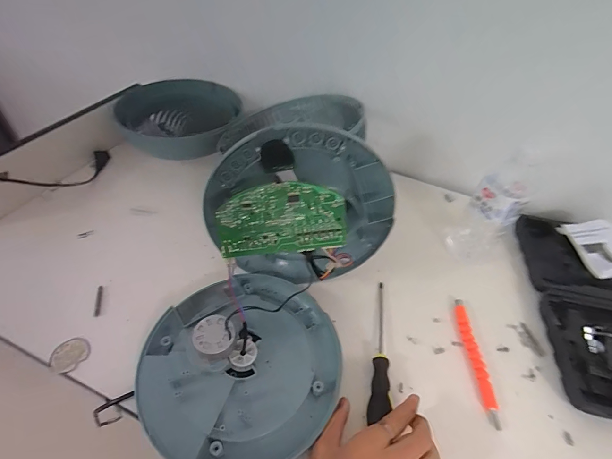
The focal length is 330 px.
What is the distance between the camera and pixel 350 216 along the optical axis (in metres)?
0.49

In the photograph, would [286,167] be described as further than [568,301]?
No

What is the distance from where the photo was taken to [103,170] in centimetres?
65.7

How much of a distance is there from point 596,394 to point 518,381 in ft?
0.28

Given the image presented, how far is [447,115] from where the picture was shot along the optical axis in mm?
596

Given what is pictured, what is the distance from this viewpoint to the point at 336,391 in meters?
0.40

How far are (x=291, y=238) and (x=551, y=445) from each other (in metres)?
0.39

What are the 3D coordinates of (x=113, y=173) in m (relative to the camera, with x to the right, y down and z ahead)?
(-0.379, -0.110, 0.650)

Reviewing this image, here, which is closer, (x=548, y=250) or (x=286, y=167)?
(x=286, y=167)

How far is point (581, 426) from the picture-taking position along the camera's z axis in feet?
1.31

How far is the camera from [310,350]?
1.416 ft

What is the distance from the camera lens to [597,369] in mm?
434

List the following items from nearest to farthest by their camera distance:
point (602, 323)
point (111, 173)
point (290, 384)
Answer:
1. point (290, 384)
2. point (602, 323)
3. point (111, 173)

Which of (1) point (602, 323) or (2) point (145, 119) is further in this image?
(2) point (145, 119)

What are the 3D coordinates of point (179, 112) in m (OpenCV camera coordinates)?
(-0.296, -0.273, 0.770)

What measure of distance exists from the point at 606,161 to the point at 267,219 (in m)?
0.67

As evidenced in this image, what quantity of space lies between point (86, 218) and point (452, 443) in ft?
2.11

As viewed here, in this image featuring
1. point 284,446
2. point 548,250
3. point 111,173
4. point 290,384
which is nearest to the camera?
point 284,446

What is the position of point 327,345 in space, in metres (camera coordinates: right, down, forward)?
(0.029, 0.154, 0.439)

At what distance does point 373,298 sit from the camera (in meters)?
0.51

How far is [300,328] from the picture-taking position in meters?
0.45

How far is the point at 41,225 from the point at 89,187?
103 mm

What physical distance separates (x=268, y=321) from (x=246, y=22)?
360 millimetres
